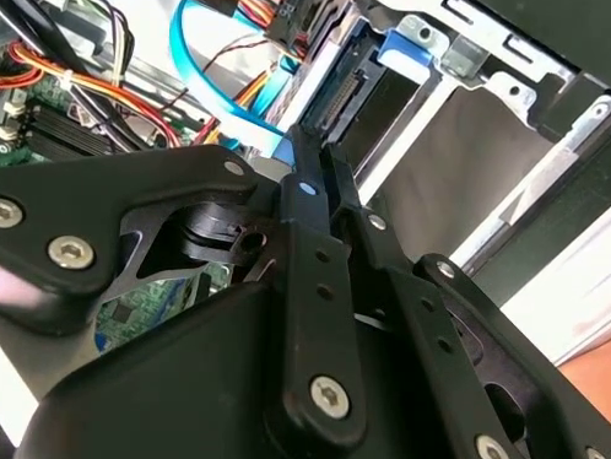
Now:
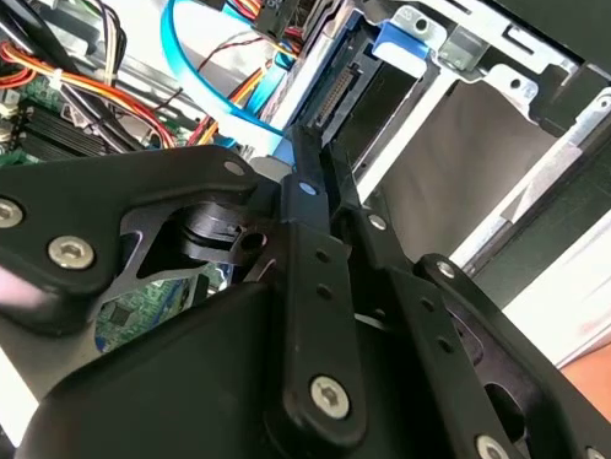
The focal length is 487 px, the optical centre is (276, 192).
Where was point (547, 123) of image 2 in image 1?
[545, 129]
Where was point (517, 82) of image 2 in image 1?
[516, 89]
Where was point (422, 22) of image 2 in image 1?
[426, 31]
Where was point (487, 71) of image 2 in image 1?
[488, 78]
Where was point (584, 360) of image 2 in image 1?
[580, 359]
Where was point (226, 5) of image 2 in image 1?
[237, 12]
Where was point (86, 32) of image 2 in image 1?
[93, 33]
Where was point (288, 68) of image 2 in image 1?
[293, 71]
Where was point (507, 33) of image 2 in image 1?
[507, 43]
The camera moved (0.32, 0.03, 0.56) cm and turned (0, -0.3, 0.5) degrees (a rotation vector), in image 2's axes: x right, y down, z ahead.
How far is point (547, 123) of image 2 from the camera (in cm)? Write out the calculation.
In image 1: (545, 129)
Lens distortion: small
Corrected for the turn = (545, 129) rotated by (0, 0.3, -0.5) degrees = (548, 126)
Disparity in y = 126 - 123 = 3 px, too small to triangulate
Depth by eye ~ 14.5 cm
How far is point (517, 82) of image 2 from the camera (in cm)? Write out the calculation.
In image 1: (516, 89)
Lens distortion: small
Corrected for the turn = (516, 89) rotated by (0, 0.3, -0.5) degrees = (518, 87)
Disparity in y = 87 - 82 = 5 px, too small to triangulate
Depth by eye ~ 15.1 cm
